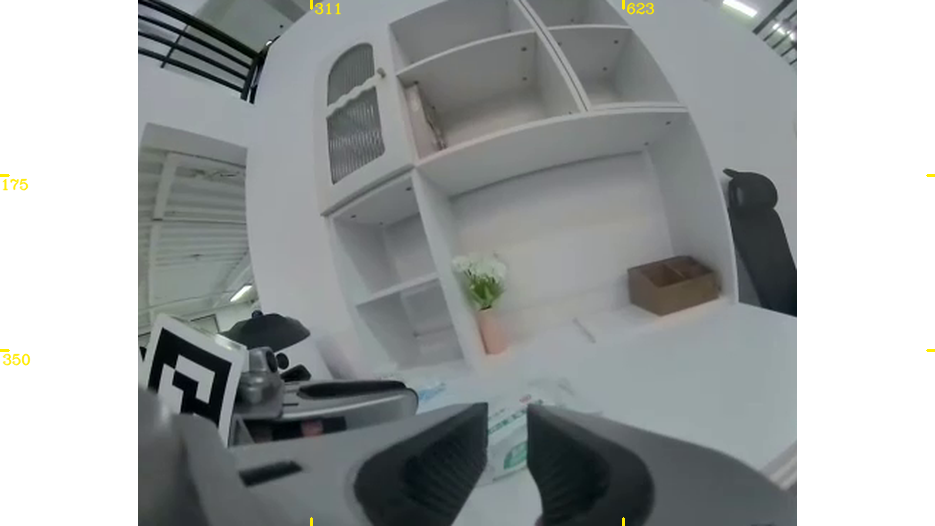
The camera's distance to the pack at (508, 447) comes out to 16.9 centimetres.
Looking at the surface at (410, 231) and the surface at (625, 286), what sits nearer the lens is the surface at (625, 286).
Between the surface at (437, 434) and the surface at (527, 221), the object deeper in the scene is the surface at (527, 221).
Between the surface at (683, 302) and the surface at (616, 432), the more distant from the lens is the surface at (683, 302).
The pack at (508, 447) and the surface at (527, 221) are 60.0 centimetres apart.
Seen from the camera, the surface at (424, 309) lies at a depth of 72.9 centimetres.
